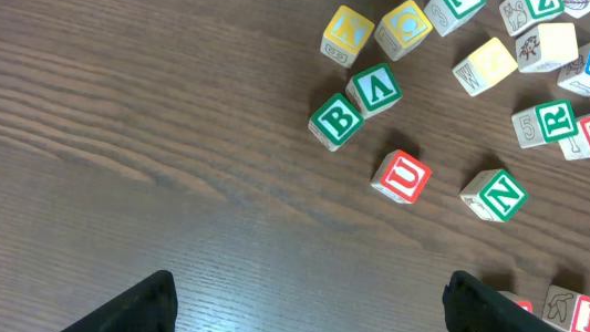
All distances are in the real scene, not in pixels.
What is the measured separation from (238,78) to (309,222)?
132 mm

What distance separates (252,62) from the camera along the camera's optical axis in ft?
0.981

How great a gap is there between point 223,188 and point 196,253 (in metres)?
0.055

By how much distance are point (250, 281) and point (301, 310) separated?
0.046m

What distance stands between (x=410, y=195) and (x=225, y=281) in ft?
0.512

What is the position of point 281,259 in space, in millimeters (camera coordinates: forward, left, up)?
(285, 10, -74)

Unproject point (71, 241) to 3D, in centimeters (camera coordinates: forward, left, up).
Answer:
(28.3, 17.3, -5.9)

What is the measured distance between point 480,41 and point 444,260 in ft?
0.623

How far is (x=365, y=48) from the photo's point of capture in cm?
30.2

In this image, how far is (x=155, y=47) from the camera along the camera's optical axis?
0.299 m

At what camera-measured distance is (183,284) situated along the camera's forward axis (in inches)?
11.08

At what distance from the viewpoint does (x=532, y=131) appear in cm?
27.7

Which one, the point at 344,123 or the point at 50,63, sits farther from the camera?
the point at 50,63

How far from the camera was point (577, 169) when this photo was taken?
29.5cm

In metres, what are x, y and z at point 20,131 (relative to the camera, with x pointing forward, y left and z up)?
(0.290, 0.217, 0.028)

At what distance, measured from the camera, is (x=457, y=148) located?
0.295 meters

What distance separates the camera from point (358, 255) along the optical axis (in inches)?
11.26

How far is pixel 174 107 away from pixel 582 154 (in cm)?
33.0

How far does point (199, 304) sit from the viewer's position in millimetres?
280

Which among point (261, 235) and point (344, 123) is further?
point (261, 235)
